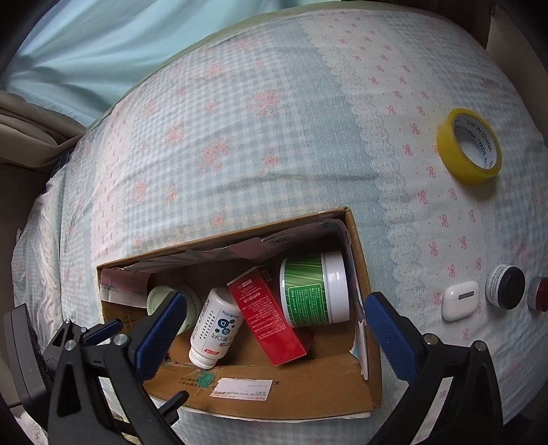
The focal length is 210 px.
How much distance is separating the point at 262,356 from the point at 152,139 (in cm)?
42.2

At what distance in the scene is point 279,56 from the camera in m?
0.269

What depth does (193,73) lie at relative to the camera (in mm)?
323

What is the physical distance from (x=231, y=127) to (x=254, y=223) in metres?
0.151

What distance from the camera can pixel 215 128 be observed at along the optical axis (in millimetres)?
287

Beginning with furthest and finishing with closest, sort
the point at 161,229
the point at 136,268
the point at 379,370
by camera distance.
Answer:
the point at 161,229
the point at 136,268
the point at 379,370

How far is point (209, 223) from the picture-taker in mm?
273

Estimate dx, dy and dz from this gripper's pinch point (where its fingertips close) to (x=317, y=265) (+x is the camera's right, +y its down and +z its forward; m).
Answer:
(0.035, -0.010, 0.043)

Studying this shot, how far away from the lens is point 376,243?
0.216 metres

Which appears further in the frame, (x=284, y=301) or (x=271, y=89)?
(x=271, y=89)

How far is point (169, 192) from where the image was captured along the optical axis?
0.987 feet

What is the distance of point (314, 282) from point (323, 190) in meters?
0.117

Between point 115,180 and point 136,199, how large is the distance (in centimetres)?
12.2

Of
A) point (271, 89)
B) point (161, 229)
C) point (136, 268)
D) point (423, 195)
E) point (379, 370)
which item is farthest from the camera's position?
point (161, 229)

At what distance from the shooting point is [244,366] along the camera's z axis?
22.4cm

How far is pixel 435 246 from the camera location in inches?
7.59

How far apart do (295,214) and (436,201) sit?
6.98 inches

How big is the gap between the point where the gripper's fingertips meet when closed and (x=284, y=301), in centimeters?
4.6

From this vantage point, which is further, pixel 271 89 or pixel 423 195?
pixel 271 89

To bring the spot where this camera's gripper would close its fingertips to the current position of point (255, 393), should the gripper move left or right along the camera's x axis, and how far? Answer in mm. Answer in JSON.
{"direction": "left", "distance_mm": 21}

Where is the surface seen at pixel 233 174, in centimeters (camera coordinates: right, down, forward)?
(-5.5, -7.9, 26.8)

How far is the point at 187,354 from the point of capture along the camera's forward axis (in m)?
0.266

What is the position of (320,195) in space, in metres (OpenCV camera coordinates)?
(0.052, -0.044, 0.237)

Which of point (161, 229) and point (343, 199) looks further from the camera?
point (161, 229)

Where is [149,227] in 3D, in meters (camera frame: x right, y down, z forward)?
(-0.211, -0.011, 0.309)

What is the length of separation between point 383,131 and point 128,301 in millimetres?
421

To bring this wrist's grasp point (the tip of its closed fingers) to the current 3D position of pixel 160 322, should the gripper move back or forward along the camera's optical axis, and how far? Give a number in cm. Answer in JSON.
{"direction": "back", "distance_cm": 5.2}
